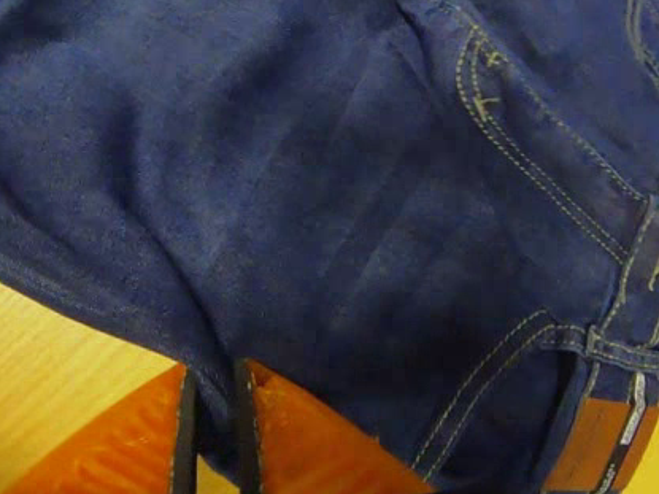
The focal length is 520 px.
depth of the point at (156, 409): 0.118 metres.
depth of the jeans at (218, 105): 0.148 metres.
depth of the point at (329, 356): 0.160 metres.
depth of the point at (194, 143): 0.148 metres.
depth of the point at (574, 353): 0.180 metres.
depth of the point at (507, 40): 0.175 metres.
